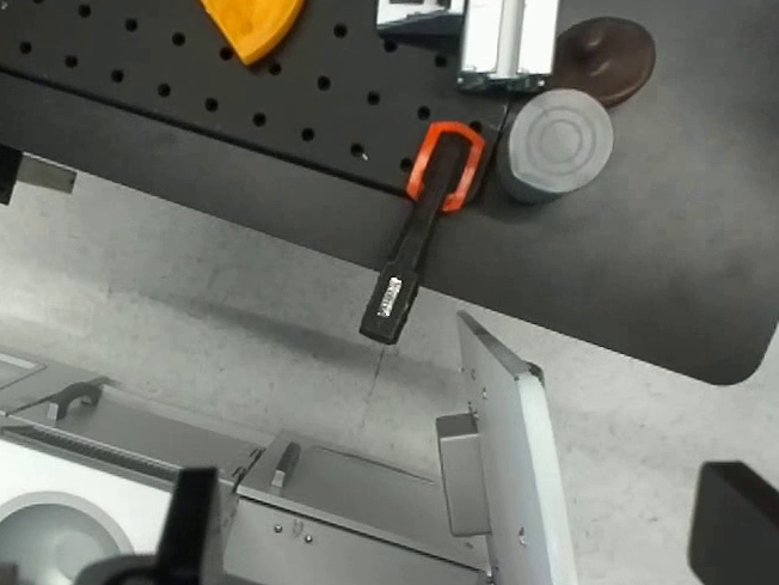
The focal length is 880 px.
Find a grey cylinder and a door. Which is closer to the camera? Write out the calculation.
Grey cylinder: at (556, 145), depth ≈ 37.6 cm
Door: at (537, 509), depth ≈ 33.9 cm
Depths: 33.9 < 37.6
Closer: door
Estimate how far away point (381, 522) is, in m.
0.916
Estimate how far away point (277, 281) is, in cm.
119.9
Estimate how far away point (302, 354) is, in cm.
121.8
